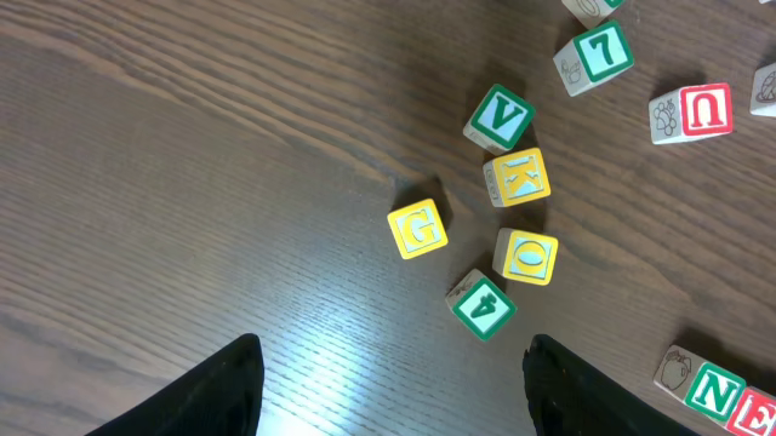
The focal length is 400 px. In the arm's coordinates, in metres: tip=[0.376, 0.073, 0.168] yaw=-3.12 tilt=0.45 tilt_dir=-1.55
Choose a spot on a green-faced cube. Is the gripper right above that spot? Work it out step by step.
Green-faced cube: at (502, 116)
Going straight down, the gripper lands at: (389, 267)
Error right in the picture ≈ 0.068 m
Error up in the picture ≈ 0.096 m
Picture right, in the arm's axes = (cos(yaw), sin(yaw)) = (cos(-3.12), sin(-3.12)) = (-1.000, -0.022)
Picture up, in the arm's axes = (-sin(yaw), cos(yaw)) = (0.022, -1.000)
Move = error right · picture right + error up · picture up = 0.068 · (-1.000, -0.022) + 0.096 · (0.022, -1.000) = (-0.066, -0.097) m
Target = tip + move = (0.376, 0.073) + (-0.066, -0.097) = (0.310, -0.024) m
Length of the move = √((-0.066)² + (-0.097)²) = 0.117 m
Lined up (within 0.02 m)? 0.117 ≥ 0.02, so no
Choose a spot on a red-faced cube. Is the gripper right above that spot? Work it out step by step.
Red-faced cube: at (691, 114)
Going straight down, the gripper lands at: (389, 267)
Error right in the picture ≈ 0.181 m
Error up in the picture ≈ 0.098 m
Picture right, in the arm's axes = (cos(yaw), sin(yaw)) = (cos(-3.12), sin(-3.12)) = (-1.000, -0.022)
Picture up, in the arm's axes = (-sin(yaw), cos(yaw)) = (0.022, -1.000)
Move = error right · picture right + error up · picture up = 0.181 · (-1.000, -0.022) + 0.098 · (0.022, -1.000) = (-0.179, -0.102) m
Target = tip + move = (0.376, 0.073) + (-0.179, -0.102) = (0.197, -0.029) m
Length of the move = √((-0.179)² + (-0.102)²) = 0.206 m
Lined up (within 0.02 m)? 0.206 ≥ 0.02, so no
